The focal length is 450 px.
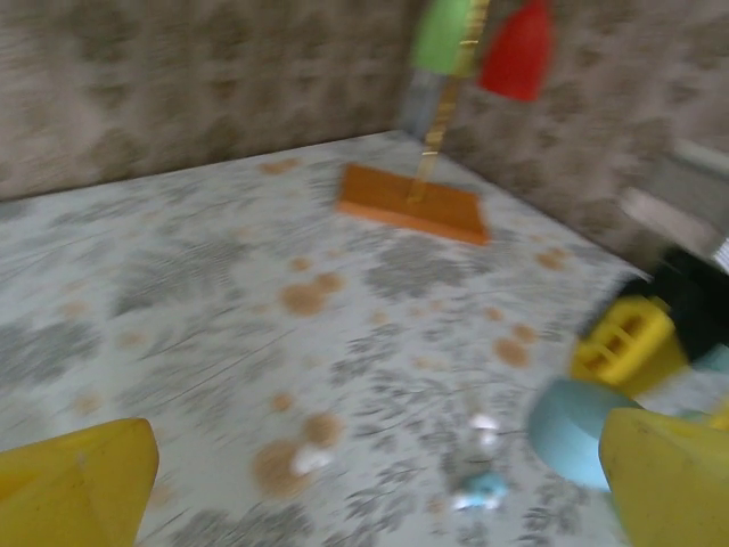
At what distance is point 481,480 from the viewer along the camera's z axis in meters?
0.323

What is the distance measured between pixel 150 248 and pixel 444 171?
511mm

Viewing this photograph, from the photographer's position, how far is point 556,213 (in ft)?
2.555

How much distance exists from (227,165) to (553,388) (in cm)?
54.5

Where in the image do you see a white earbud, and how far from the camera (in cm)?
[484, 424], 37.8 cm

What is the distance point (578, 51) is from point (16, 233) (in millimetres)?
769

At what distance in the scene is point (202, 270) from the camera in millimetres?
438

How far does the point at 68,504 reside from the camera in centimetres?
6.5

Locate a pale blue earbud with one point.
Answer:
(478,490)

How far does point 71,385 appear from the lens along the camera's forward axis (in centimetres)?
31.5

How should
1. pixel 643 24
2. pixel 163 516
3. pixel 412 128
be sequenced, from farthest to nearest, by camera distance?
pixel 412 128
pixel 643 24
pixel 163 516

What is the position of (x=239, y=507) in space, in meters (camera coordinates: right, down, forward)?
(-0.082, 0.149, 0.281)

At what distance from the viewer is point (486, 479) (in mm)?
324

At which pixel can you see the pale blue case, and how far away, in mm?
(575, 432), 158 mm

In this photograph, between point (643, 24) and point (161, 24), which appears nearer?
point (161, 24)

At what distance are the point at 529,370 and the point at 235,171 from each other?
1.461ft

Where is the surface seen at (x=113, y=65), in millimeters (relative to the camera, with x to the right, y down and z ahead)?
(-269, -220, 462)

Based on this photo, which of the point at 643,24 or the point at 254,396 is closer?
the point at 254,396

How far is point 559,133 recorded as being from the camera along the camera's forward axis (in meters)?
0.733

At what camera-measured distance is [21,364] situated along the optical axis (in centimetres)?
31.8
